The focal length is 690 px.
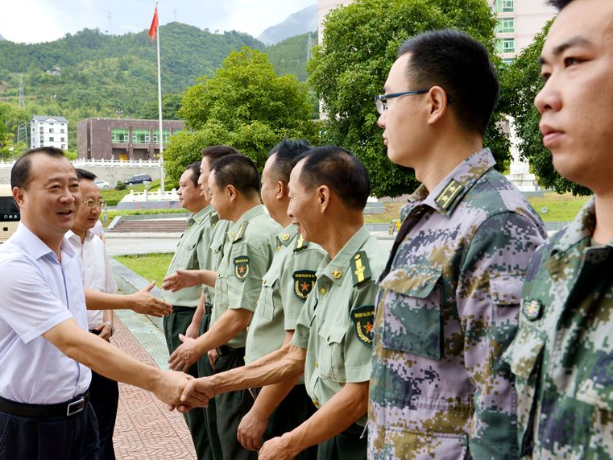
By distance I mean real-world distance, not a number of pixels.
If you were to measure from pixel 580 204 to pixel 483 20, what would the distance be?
1262cm

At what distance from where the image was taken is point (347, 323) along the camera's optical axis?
2262 millimetres

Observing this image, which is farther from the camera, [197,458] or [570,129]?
[197,458]

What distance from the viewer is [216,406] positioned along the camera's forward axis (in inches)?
142

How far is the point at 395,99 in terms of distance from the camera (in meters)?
1.92

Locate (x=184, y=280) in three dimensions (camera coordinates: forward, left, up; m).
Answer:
(4.08, 0.72, -0.30)

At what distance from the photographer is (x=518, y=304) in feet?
5.02

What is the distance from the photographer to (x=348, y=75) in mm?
22231

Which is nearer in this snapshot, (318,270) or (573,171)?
(573,171)

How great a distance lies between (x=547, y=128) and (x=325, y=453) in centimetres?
160

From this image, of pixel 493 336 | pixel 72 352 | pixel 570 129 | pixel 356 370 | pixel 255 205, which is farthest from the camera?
pixel 255 205

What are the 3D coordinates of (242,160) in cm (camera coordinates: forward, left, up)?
(412, 38, 41)

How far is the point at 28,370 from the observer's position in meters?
2.56

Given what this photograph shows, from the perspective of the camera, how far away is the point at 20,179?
2.75m

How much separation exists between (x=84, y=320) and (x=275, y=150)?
132cm

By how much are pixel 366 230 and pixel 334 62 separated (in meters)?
21.6

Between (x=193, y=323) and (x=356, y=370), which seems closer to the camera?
(x=356, y=370)

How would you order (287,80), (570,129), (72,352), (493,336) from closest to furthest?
(570,129) → (493,336) → (72,352) → (287,80)

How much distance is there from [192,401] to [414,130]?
1.52 m

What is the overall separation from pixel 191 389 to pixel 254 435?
311 millimetres

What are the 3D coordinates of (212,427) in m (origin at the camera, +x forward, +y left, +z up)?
(4.00, 0.55, -1.14)

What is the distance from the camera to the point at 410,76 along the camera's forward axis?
189 cm

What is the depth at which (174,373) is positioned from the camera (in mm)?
2883
